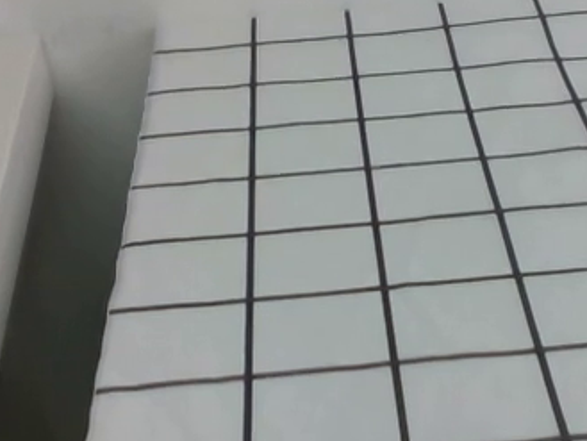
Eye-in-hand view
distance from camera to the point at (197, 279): 42cm
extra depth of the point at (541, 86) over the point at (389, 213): 7cm
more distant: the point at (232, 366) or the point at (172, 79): the point at (172, 79)
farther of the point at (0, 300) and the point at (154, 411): the point at (0, 300)
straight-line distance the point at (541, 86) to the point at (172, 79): 18cm
